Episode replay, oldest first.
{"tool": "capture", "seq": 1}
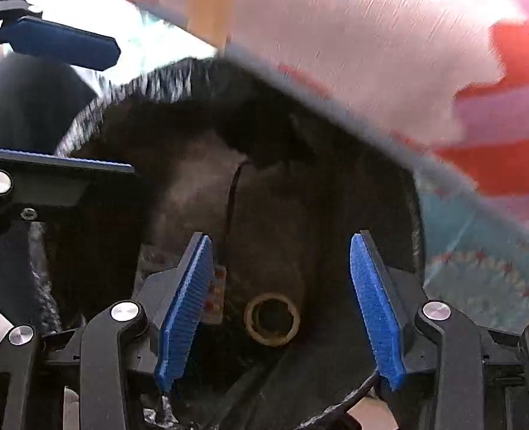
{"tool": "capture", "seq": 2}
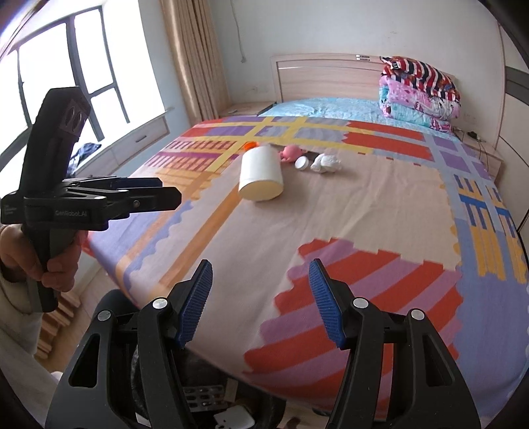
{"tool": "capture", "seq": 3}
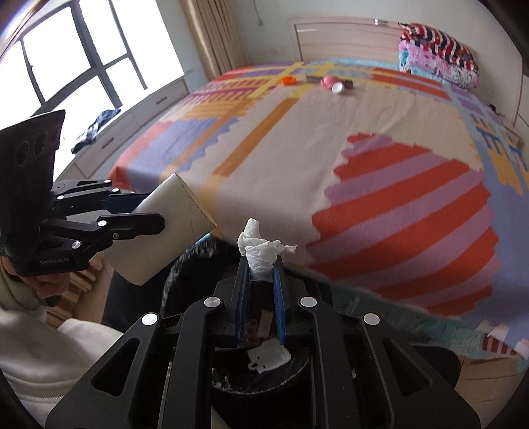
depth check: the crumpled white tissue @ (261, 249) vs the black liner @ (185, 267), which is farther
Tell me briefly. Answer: The black liner, I'd say.
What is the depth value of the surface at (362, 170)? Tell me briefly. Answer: Roughly 16.9 centimetres from the viewpoint.
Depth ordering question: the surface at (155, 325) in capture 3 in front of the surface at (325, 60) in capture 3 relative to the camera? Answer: yes
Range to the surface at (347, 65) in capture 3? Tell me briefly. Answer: The surface at (347, 65) in capture 3 sits about 37.2 centimetres away.
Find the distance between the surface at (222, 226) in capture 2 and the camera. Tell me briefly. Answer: The camera is 24.0 centimetres from the surface at (222, 226) in capture 2.
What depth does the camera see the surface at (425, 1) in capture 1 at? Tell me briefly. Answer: 9.7 centimetres, roughly.
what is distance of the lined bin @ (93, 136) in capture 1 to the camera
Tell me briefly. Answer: Its depth is about 21.8 centimetres.
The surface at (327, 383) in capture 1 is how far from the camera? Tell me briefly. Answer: Its depth is about 19.4 centimetres.
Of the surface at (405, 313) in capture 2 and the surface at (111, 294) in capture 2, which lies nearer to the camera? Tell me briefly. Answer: The surface at (405, 313) in capture 2 is closer.
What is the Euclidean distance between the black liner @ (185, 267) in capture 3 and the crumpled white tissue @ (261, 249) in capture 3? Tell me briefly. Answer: The distance is about 22.0 centimetres.
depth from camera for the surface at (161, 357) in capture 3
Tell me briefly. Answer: I'd estimate 5.4 centimetres.
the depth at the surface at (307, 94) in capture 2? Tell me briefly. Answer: Roughly 170.5 centimetres.
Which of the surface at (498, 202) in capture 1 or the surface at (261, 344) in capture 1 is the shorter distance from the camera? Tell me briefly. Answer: Closer: the surface at (498, 202) in capture 1
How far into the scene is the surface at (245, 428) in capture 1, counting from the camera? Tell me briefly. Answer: Somewhere near 18.0 centimetres.
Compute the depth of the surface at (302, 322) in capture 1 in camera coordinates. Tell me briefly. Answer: 30.7 centimetres.
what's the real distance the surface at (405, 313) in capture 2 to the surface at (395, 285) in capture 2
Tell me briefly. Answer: Around 2.9 centimetres, point to point.
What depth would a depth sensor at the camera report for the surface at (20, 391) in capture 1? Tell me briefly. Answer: Depth: 5.4 centimetres.
